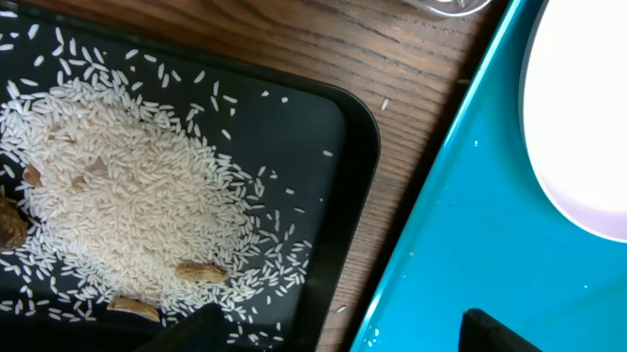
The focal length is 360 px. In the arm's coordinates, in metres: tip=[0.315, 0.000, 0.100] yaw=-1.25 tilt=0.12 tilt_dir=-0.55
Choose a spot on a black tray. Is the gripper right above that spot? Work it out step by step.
Black tray: at (284, 132)
Where the gripper would land: (324, 188)
Gap right in the image ≈ -0.020 m
Gap up in the image ≈ 0.031 m
Image right, in the arm's axes = (cos(yaw), sin(yaw)) = (cos(-1.25), sin(-1.25)) = (0.315, -0.949)
Image up, in the arm's axes = (-sin(yaw), cos(yaw)) = (0.949, 0.315)
Move = gap right · image right + gap up · image up = -0.020 · (0.315, -0.949) + 0.031 · (0.949, 0.315) = (0.023, 0.029) m
Goal = tip + move = (0.315, 0.000) + (0.023, 0.029) = (0.338, 0.029) m
Distance to move = √(0.023² + 0.029²) = 0.037 m
Lined up (within 0.02 m)? 0.037 ≥ 0.02, so no
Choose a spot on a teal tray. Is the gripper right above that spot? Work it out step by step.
Teal tray: at (589, 293)
Where the gripper would land: (324, 188)
Gap right in the image ≈ 0.178 m
Gap up in the image ≈ -0.081 m
Image right, in the arm's axes = (cos(yaw), sin(yaw)) = (cos(-1.25), sin(-1.25)) = (0.315, -0.949)
Image up, in the arm's axes = (-sin(yaw), cos(yaw)) = (0.949, 0.315)
Move = gap right · image right + gap up · image up = 0.178 · (0.315, -0.949) + (-0.081) · (0.949, 0.315) = (-0.021, -0.194) m
Goal = tip + move = (0.315, 0.000) + (-0.021, -0.194) = (0.294, -0.194) m
Distance to move = √((-0.021)² + (-0.194)²) = 0.195 m
Lined up (within 0.02 m)? 0.195 ≥ 0.02, so no
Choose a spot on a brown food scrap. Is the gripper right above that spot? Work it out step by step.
Brown food scrap: at (121, 304)
Where the gripper would land: (324, 188)
Gap right in the image ≈ -0.120 m
Gap up in the image ≈ -0.069 m
Image right, in the arm's axes = (cos(yaw), sin(yaw)) = (cos(-1.25), sin(-1.25)) = (0.315, -0.949)
Image up, in the arm's axes = (-sin(yaw), cos(yaw)) = (0.949, 0.315)
Move = gap right · image right + gap up · image up = -0.120 · (0.315, -0.949) + (-0.069) · (0.949, 0.315) = (-0.103, 0.092) m
Goal = tip + move = (0.315, 0.000) + (-0.103, 0.092) = (0.212, 0.092) m
Distance to move = √((-0.103)² + 0.092²) = 0.138 m
Lined up (within 0.02 m)? 0.138 ≥ 0.02, so no
